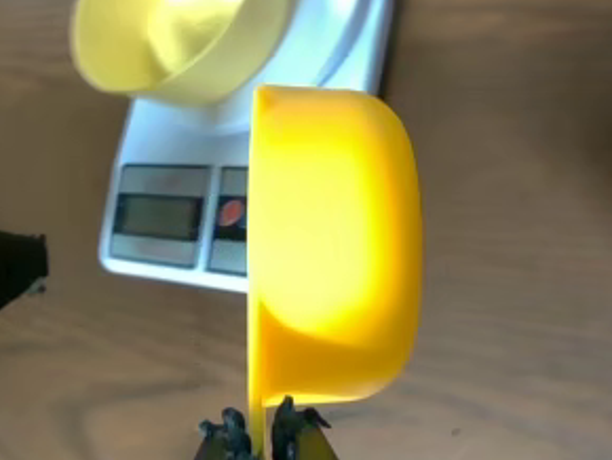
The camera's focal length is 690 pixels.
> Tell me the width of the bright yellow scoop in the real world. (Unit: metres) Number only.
0.026
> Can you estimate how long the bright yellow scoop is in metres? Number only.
0.048
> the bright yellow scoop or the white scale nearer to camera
bright yellow scoop
